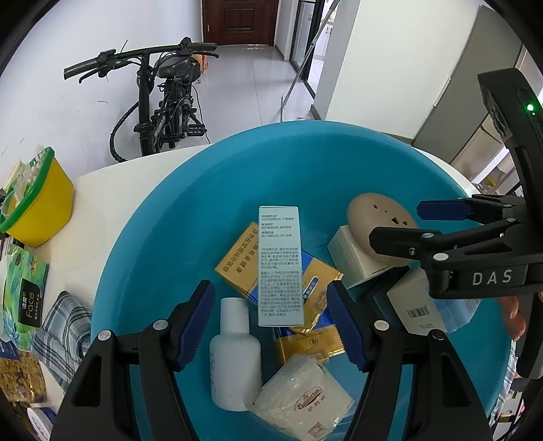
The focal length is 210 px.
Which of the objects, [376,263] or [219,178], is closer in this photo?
[219,178]

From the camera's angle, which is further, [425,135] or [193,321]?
[425,135]

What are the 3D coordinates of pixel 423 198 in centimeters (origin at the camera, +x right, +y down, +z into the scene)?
(16.0, -3.2, 17.4)

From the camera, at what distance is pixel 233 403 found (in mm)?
104

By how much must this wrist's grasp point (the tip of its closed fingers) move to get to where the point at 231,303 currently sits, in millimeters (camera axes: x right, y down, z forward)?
(-30, 22, 19)

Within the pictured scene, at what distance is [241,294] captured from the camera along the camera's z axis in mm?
166

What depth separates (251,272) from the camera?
0.155 m

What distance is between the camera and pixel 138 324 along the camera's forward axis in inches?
3.61

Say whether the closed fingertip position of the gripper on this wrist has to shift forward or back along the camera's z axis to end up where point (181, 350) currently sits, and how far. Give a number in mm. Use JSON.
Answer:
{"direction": "back", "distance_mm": 68}

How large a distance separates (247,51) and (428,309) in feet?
12.230

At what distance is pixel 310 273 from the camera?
152 mm

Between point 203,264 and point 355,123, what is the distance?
5.527 feet

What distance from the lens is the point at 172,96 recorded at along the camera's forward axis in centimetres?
82.9

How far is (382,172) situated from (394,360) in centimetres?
17.5

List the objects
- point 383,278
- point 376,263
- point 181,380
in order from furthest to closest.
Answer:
1. point 383,278
2. point 376,263
3. point 181,380

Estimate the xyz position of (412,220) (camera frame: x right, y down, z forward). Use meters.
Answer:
(0.142, -0.008, 0.176)

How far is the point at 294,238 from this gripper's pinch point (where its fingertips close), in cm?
3.3

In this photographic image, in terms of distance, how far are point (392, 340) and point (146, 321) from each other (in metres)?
0.126

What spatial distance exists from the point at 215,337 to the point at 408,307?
0.530ft

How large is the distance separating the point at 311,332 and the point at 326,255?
8.0 centimetres

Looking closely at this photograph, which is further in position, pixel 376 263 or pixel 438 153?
pixel 438 153

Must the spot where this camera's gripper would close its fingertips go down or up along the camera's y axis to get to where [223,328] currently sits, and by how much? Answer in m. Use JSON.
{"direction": "down", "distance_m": 0.039}

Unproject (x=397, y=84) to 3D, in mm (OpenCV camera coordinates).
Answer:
(907, -1037, 1015)

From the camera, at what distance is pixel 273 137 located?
149 millimetres

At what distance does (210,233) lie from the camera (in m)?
0.146

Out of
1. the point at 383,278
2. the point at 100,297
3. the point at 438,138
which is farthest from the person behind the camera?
the point at 438,138

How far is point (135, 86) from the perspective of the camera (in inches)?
33.11
